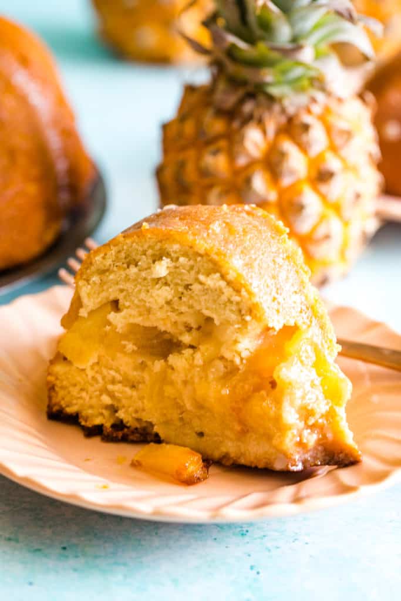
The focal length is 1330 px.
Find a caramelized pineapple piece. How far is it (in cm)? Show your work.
Position in the image: (172, 462)
Edges: (135, 454), (208, 471)
Apparent size = √((208 − 135)² + (471 − 454)²) = 75 px
Real size ≈ 2.2 cm
Distance = focal length × real size ÷ apparent size = 1330 × 2.2 ÷ 75 = 39.0 cm
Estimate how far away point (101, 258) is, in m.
0.407
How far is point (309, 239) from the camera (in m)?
0.522
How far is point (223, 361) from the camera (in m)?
0.398
